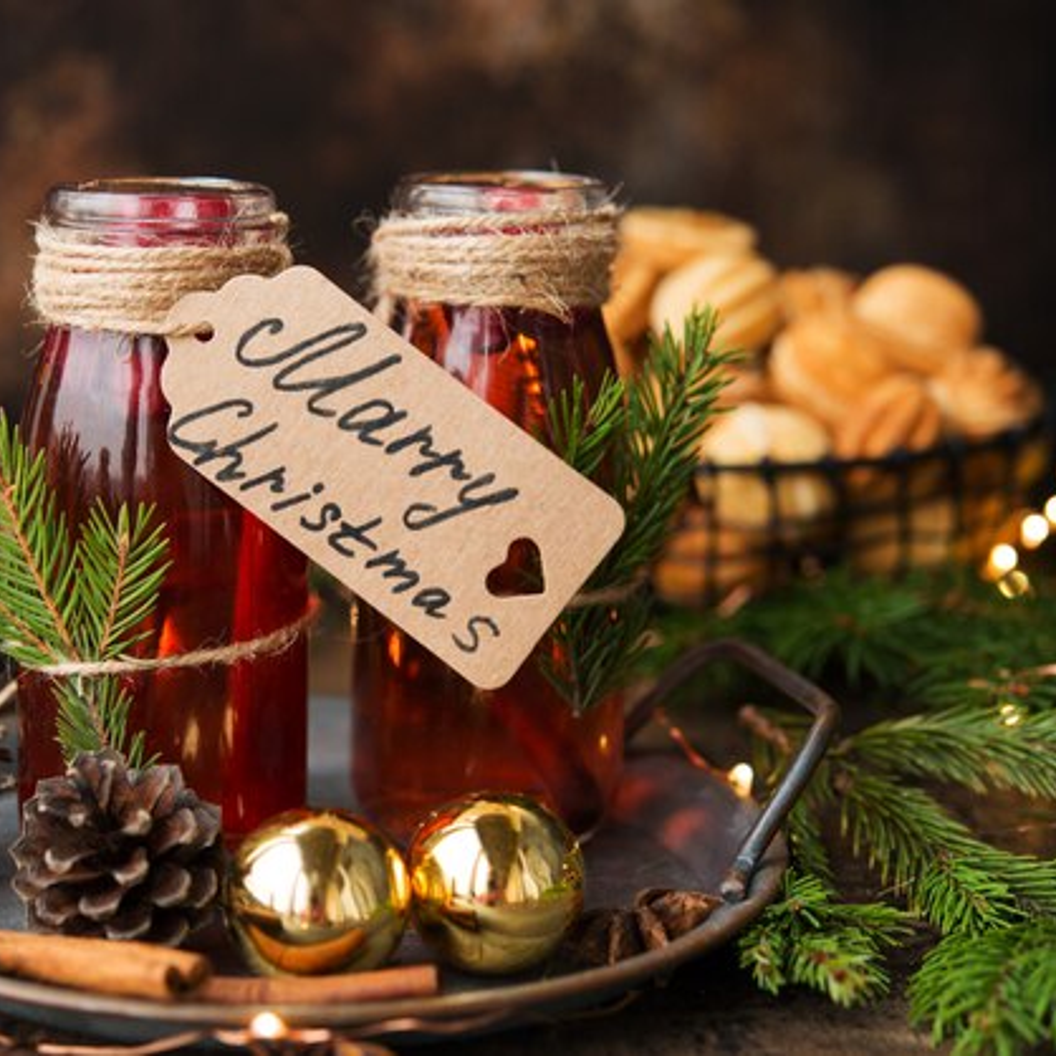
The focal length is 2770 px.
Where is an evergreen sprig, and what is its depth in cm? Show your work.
Pixel: (648, 491)
Edge pixels: (577, 708), (698, 309)
Size in pixels = √((698 - 577)² + (708 - 309)²) = 417 px
Physical size ≈ 9.1 cm
Distance from the camera = focal length · physical size / size in pixels = 2770 · 9.1 / 417 = 60.4 cm
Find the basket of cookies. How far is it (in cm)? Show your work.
Pixel: (829, 410)
Edge pixels: (612, 279), (1006, 521)
Size in pixels = √((1006 - 612)² + (521 - 279)²) = 462 px
Physical size ≈ 13.5 cm
Distance from the camera = focal length · physical size / size in pixels = 2770 · 13.5 / 462 = 80.9 cm
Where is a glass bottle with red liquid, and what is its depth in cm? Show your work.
Pixel: (408, 678)
Edge pixels: (473, 789), (509, 173)
Size in pixels = √((509 - 473)² + (789 - 173)²) = 617 px
Physical size ≈ 13.6 cm
Distance from the camera = focal length · physical size / size in pixels = 2770 · 13.6 / 617 = 61.1 cm
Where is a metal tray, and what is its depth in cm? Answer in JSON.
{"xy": [622, 862], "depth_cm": 60.4}
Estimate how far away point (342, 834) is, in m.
0.527
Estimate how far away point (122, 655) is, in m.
0.568
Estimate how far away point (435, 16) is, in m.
1.010
